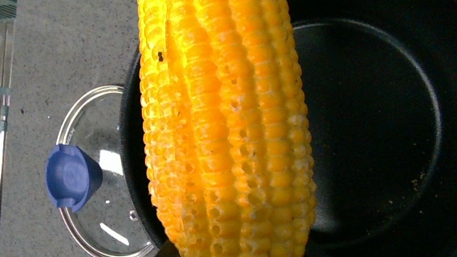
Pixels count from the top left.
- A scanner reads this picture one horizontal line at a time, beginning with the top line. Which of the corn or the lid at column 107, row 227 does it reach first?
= the corn
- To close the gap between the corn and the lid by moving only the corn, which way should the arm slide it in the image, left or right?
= left
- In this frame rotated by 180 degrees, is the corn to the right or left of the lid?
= left
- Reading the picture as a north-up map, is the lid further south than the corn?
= yes
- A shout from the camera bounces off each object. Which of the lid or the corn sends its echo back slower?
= the lid
